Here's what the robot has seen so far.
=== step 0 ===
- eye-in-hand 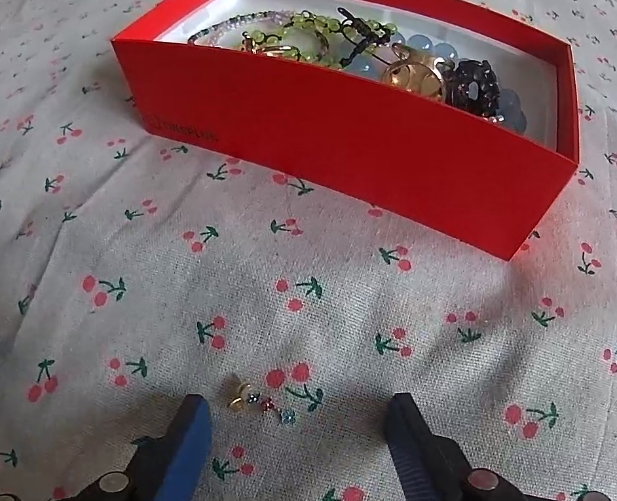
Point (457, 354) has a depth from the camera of one hundred eighteen millimetres.
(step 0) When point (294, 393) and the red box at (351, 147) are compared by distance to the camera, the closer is point (294, 393).
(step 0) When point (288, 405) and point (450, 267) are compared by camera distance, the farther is point (450, 267).
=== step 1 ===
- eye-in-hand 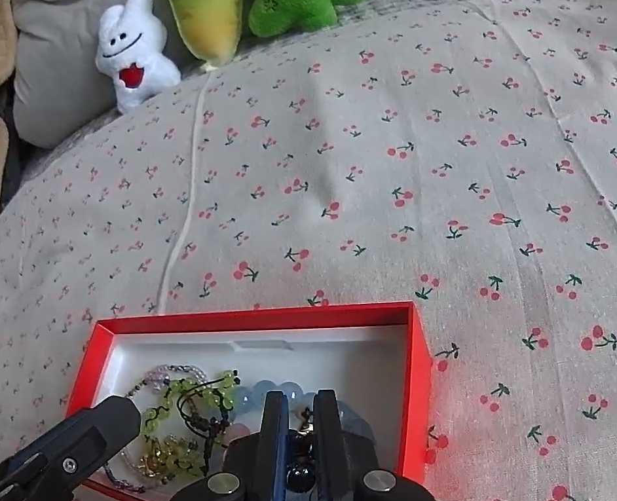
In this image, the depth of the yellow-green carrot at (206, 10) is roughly four hundred seventy-one millimetres.
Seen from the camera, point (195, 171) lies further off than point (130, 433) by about two hundred eighteen millimetres.
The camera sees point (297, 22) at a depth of four hundred eighty-five millimetres.
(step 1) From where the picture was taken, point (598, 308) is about one hundred fifty-four millimetres away.
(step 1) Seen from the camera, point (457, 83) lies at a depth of two hundred seventy-seven millimetres.
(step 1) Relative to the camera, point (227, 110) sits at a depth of three hundred sixty-one millimetres.
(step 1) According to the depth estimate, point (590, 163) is two hundred nine millimetres from the camera.
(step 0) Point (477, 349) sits one hundred eighteen millimetres from the camera.
